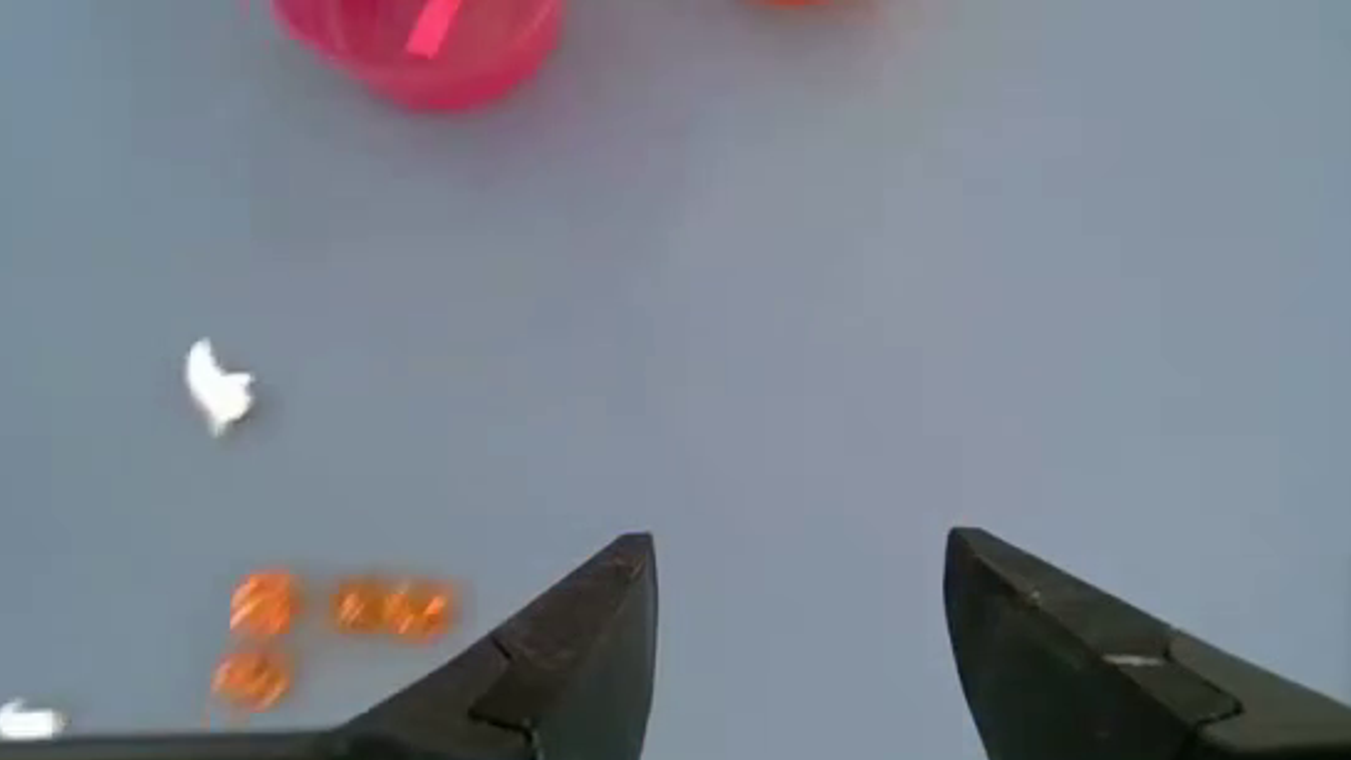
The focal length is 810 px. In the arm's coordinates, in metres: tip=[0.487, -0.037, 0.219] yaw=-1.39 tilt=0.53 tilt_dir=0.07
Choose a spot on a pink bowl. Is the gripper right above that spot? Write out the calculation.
Pink bowl: pixel (496, 48)
Going straight down, the gripper lands at: (712, 584)
Error right in the picture ≈ -0.090 m
Error up in the picture ≈ 0.211 m
Picture right, in the arm's axes = (cos(yaw), sin(yaw)) = (cos(-1.39), sin(-1.39)) = (0.180, -0.984)
Picture up, in the arm's axes = (-sin(yaw), cos(yaw)) = (0.984, 0.180)
Move = error right · picture right + error up · picture up = -0.090 · (0.180, -0.984) + 0.211 · (0.984, 0.180) = (0.191, 0.127) m
Target = tip + move = (0.487, -0.037) + (0.191, 0.127) = (0.678, 0.090) m
Distance to move = √(0.191² + 0.127²) = 0.229 m
Lined up (within 0.02 m)? 0.229 ≥ 0.02, so no
